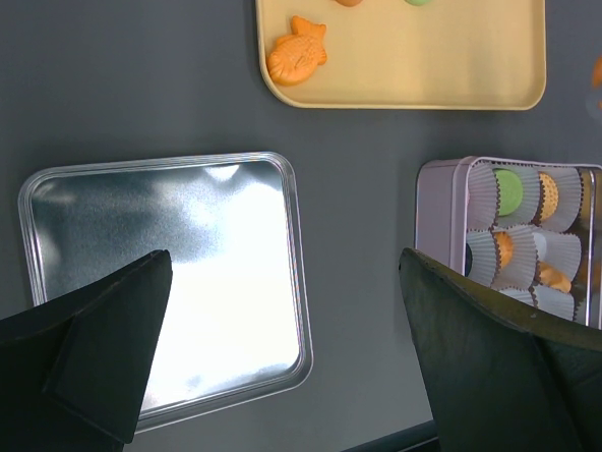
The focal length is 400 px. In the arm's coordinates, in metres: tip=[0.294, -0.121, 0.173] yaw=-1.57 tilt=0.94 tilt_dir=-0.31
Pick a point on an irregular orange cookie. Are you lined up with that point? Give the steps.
Irregular orange cookie: pixel (298, 54)
Where the gripper would land if lowered vertically: (207, 237)
Gap right in the image ≈ 0.063 m
Gap up in the image ≈ 0.134 m
Image right, in the arm's axes = (cos(yaw), sin(yaw)) = (cos(-1.57), sin(-1.57)) = (0.001, -1.000)
Image up, in the arm's axes = (-sin(yaw), cos(yaw)) = (1.000, 0.001)
Move = gap right · image right + gap up · image up = 0.063 · (0.001, -1.000) + 0.134 · (1.000, 0.001) = (0.134, -0.063) m
New position = tip + move = (0.294, -0.121) + (0.134, -0.063) = (0.428, -0.184) m
Distance to move = √(0.134² + (-0.063)²) = 0.148 m
Lined up (within 0.02 m)? 0.148 ≥ 0.02, so no
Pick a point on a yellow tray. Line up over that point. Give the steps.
Yellow tray: pixel (467, 50)
Where the gripper would land if lowered vertically: (207, 237)
Gap right in the image ≈ 0.247 m
Gap up in the image ≈ 0.171 m
Image right, in the arm's axes = (cos(yaw), sin(yaw)) = (cos(-1.57), sin(-1.57)) = (0.001, -1.000)
Image up, in the arm's axes = (-sin(yaw), cos(yaw)) = (1.000, 0.001)
Move = gap right · image right + gap up · image up = 0.247 · (0.001, -1.000) + 0.171 · (1.000, 0.001) = (0.171, -0.247) m
New position = tip + move = (0.294, -0.121) + (0.171, -0.247) = (0.465, -0.368) m
Distance to move = √(0.171² + (-0.247)²) = 0.300 m
Already lined up (within 0.02 m)? 0.300 ≥ 0.02, so no
